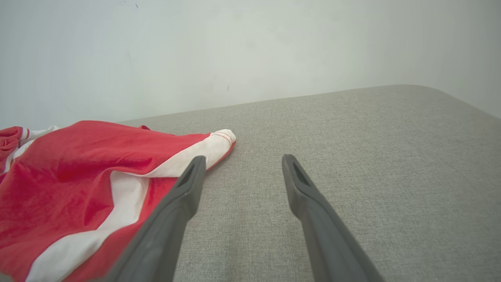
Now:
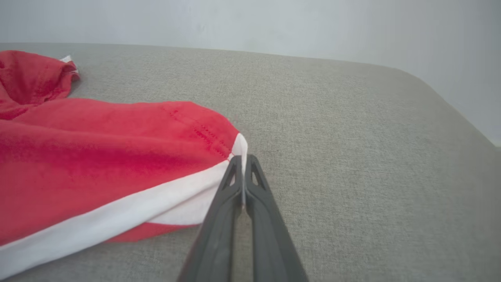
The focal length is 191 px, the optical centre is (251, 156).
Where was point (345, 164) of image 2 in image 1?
[395, 173]
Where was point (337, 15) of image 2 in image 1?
[343, 53]
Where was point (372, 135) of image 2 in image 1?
[408, 146]
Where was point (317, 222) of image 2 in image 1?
[388, 221]
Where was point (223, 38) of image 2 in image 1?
[249, 91]
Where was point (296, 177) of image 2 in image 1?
[358, 190]
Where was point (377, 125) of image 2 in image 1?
[410, 137]
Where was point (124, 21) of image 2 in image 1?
[168, 95]
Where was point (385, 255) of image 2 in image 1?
[452, 236]
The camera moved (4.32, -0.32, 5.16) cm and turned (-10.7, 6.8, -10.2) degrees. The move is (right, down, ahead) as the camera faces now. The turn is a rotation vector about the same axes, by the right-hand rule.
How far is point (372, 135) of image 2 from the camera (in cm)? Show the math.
In image 1: (408, 146)
Lens distortion: small
Corrected for the turn = (408, 146) rotated by (10.7, -6.8, 10.2) degrees = (377, 136)
Parallax in x = 377 - 372 = 5 px, too small to triangulate
Depth by eye ≈ 19.2 cm
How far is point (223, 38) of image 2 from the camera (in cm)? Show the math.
In image 1: (249, 91)
Lens distortion: small
Corrected for the turn = (249, 91) rotated by (10.7, -6.8, 10.2) degrees = (241, 46)
Parallax in x = 241 - 223 = 18 px
Pixels from centre = 241 - 251 = -10 px
Depth = (focal length * move right - pixels from centre * move ahead) / parallax = (191 * 4.32 - (-10) * 5.16) / 18 = (825.12 - (-51.6)) / 18 = 876.72 / 18 = 48.7 cm
